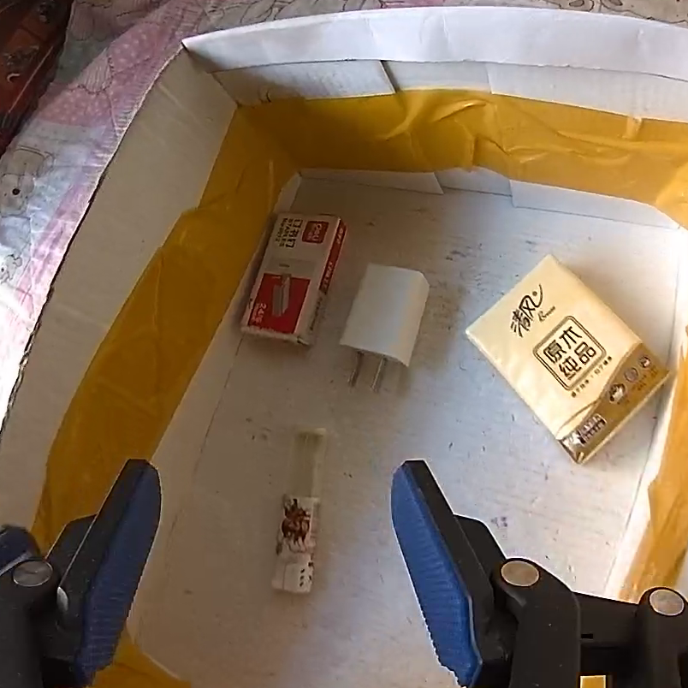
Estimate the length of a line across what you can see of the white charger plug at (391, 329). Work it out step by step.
True span ≈ 3.3 cm
Endpoints: (348, 315), (416, 338)
Apparent span = √((416 - 348)² + (338 - 315)²) = 72 px
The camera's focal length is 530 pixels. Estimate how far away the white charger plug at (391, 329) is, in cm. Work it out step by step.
Distance = focal length × true span / apparent span = 530 × 3.3 / 72 = 24.3 cm
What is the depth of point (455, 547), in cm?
8.3
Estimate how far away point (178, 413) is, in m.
0.273
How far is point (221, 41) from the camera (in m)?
0.201
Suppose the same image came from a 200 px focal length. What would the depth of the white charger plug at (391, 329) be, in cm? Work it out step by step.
Distance = focal length × true span / apparent span = 200 × 3.3 / 72 = 9.2 cm
